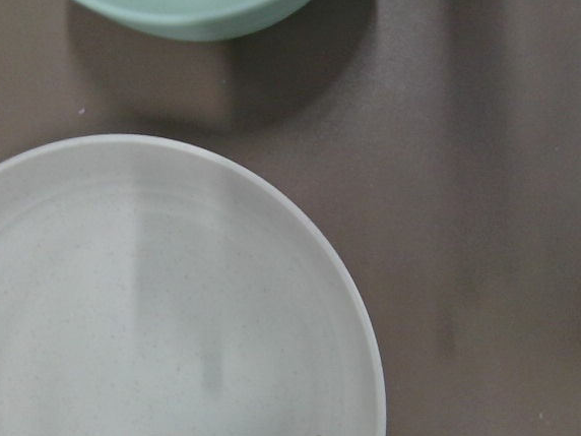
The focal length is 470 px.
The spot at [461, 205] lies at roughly 19.0 centimetres from the camera.
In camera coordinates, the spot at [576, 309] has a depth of 18.5 centimetres.
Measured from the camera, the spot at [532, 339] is 18.6 centimetres away.
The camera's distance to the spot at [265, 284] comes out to 19.3 centimetres.
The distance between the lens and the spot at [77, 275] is 19.9 centimetres.
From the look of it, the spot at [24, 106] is 20.7 centimetres from the camera.
